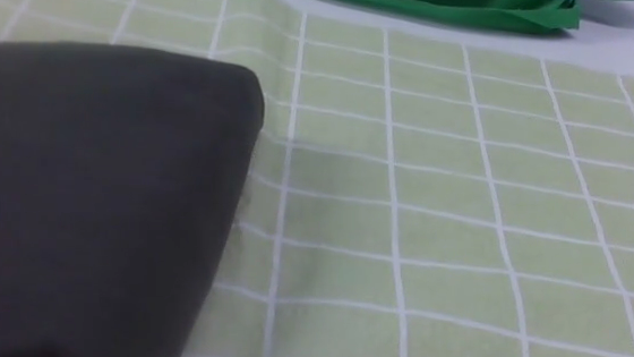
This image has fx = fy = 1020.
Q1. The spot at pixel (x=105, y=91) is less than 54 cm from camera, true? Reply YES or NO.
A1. YES

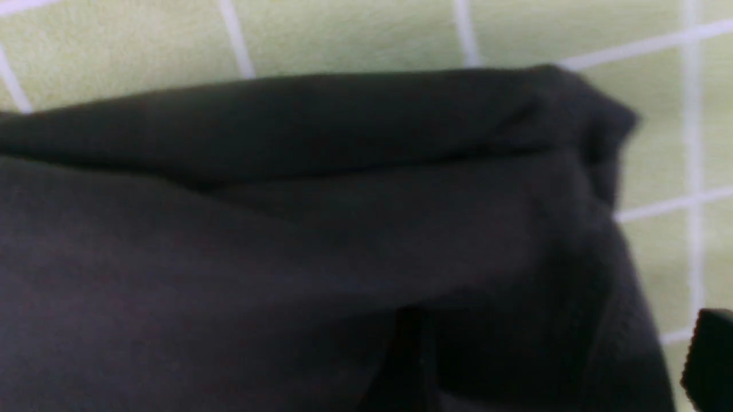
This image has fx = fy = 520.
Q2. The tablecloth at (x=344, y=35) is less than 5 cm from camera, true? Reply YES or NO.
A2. NO

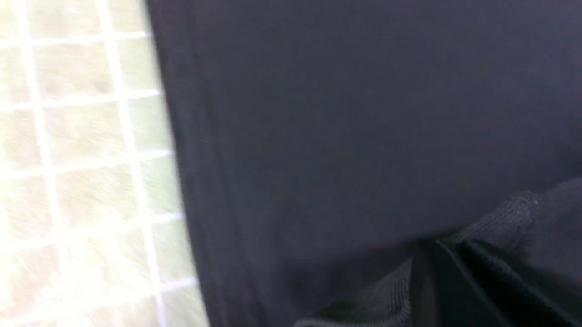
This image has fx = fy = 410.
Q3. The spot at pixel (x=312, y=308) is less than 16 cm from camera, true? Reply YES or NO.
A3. NO

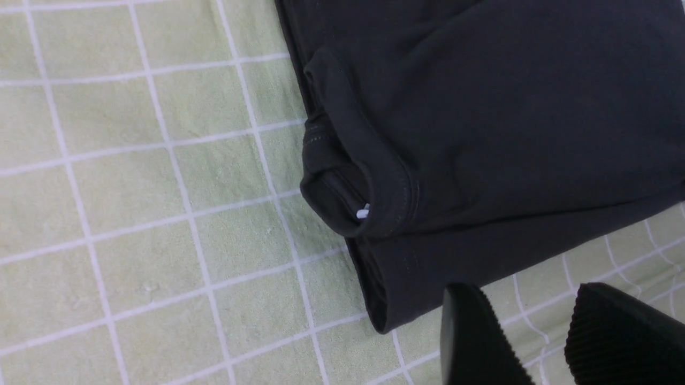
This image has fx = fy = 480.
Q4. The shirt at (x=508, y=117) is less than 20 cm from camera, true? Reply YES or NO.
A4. NO

